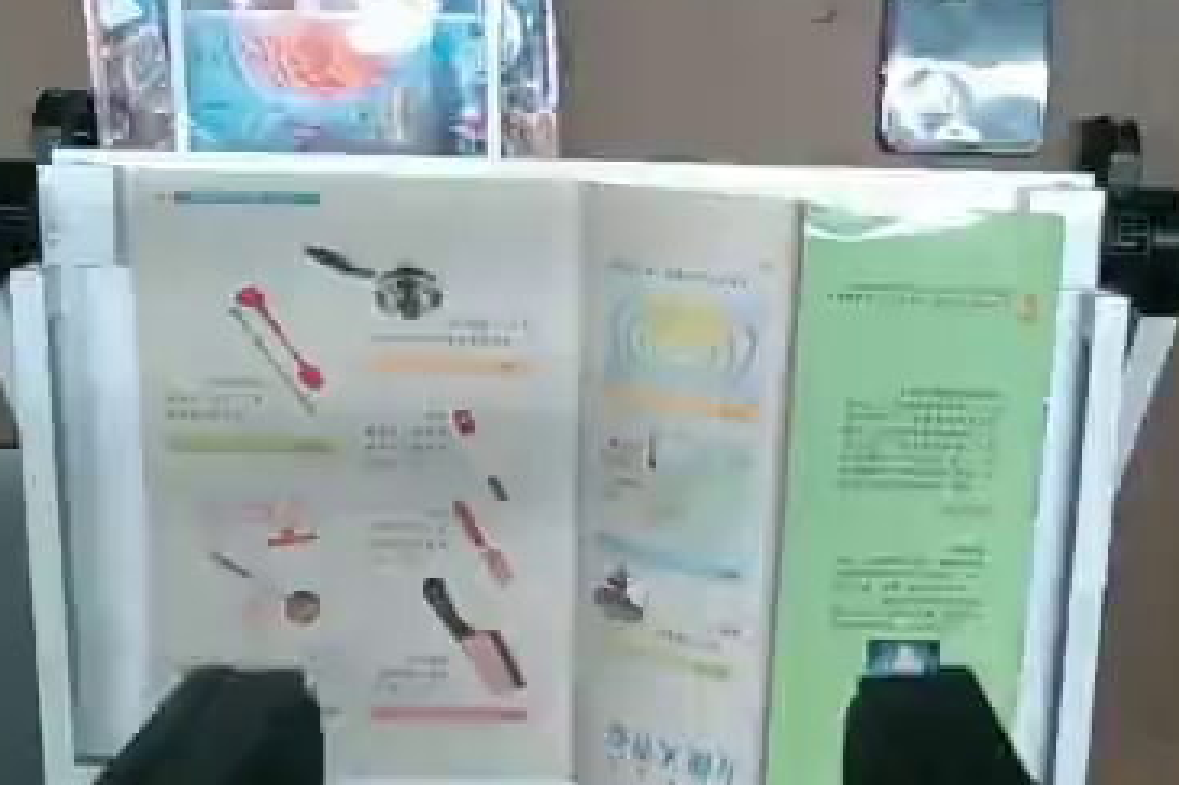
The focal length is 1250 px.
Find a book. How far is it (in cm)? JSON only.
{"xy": [579, 473], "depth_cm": 47.0}
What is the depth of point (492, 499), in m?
0.477
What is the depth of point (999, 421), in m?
0.422
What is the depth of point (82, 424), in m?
0.479
